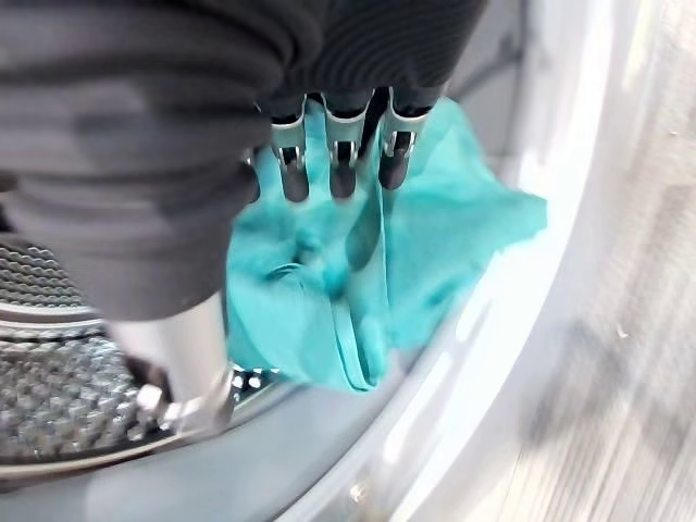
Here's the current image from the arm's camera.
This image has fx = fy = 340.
Seen from the camera, the surface at [290, 76] lies at a depth of 7 centimetres.
Seen from the camera, the surface at [657, 260] lies at a depth of 35 centimetres.
Seen from the camera, the surface at [168, 273] lies at a depth of 6 centimetres.
